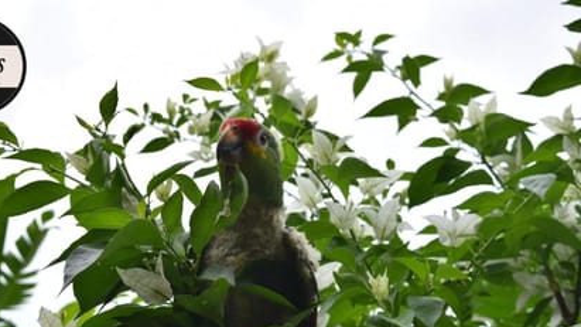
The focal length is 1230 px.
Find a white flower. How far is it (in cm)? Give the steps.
Position in the image: (454, 227)
Edges: (429, 221), (477, 227)
Apparent size = sqrt((477 - 429)^2 + (227 - 221)^2) = 48 px
Physical size: about 4.6 cm
Depth = focal length * physical size / apparent size = 1230 * 4.6 / 48 = 117.9 cm
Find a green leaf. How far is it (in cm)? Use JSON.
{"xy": [30, 198], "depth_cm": 98.8}
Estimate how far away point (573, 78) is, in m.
1.175
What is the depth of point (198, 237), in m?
0.944
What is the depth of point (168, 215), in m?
0.963
